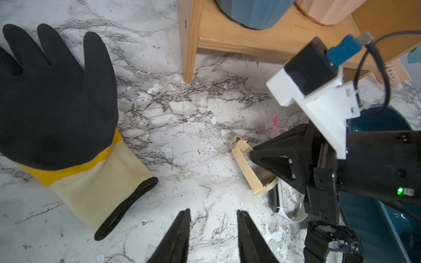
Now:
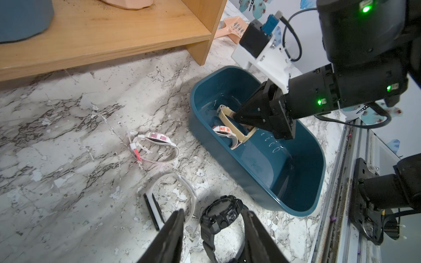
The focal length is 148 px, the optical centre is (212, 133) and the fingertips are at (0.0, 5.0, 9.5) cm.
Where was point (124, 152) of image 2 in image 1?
[263, 134]
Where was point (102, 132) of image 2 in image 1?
[253, 111]
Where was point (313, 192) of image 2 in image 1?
out of view
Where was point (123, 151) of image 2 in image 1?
[263, 134]
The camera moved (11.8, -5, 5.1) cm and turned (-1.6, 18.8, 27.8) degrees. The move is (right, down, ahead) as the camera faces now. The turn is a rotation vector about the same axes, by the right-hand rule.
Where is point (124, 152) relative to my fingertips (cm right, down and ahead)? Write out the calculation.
Match in image 1: (263, 134)
Lens distortion: small
Without the rotation = (263, 134) rotated by (1.6, -18.8, -27.8) degrees = (208, 119)
Disparity in x = 208 − 124 = 84 px
Pixels from centre = 208 − 212 = -4 px
Depth = (focal length × move right − pixels from centre × move ahead) ÷ disparity = (148 × 11.8 − (-4) × 5.1) ÷ 84 = (1746.4 − (-20.4)) ÷ 84 = 1766.8 ÷ 84 = 21.0 cm
Right of the camera ≈ -12.4 cm
Down from the camera ≈ 2.5 cm
From the fingertips = (right, down, depth) − fingertips = (-12.4, 2.5, 21.0) − (0.0, 5.0, 9.5) = (-12.4, -2.5, 11.5) cm
Between the fingers? no
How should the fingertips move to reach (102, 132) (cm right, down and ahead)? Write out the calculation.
Match in image 1: (253, 111)
Lens distortion: small
Without the rotation = (253, 111) rotated by (1.6, -18.8, -27.8) degrees = (190, 103)
Disparity in x = 190 − 102 = 88 px
Pixels from centre = 190 − 212 = -22 px
Depth = (focal length × move right − pixels from centre × move ahead) ÷ disparity = (148 × 11.8 − (-22) × 5.1) ÷ 88 = (1746.4 − (-112.2)) ÷ 88 = 1858.6 ÷ 88 = 21.1 cm
Right of the camera = (x − centre x) × depth ÷ focal length = (102 − 212) × 21.1 ÷ 148 = -15.7 cm
Down from the camera = (y − centre y) × depth ÷ focal length = (132 − 133) × 21.1 ÷ 148 = -0.1 cm
From the fingertips = (right, down, depth) − fingertips = (-15.7, -0.1, 21.1) − (0.0, 5.0, 9.5) = (-15.7, -5.1, 11.6) cm
Between the fingers? no
